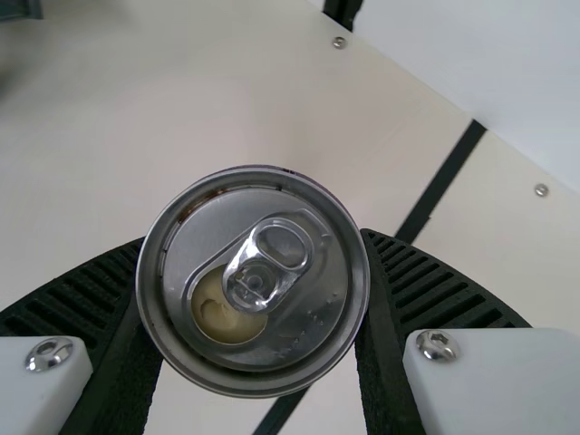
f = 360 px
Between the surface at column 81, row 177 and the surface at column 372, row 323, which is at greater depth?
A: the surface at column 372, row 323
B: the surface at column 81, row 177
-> B
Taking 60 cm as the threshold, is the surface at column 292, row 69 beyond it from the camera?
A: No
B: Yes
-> A
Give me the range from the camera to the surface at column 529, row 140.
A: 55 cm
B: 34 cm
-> B
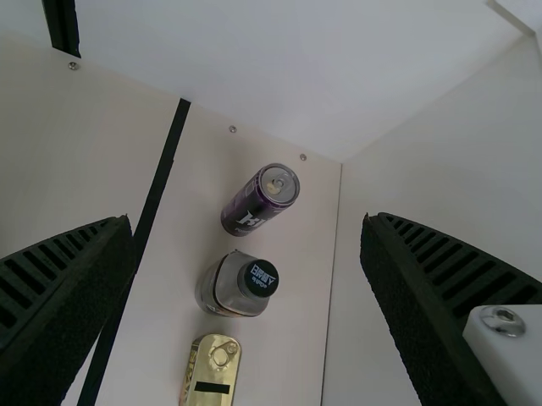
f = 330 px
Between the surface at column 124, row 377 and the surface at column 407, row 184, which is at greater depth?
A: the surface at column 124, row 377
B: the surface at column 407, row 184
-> B
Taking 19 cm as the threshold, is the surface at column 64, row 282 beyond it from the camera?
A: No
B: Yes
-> A
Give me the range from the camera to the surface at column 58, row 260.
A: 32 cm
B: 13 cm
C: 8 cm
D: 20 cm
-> C
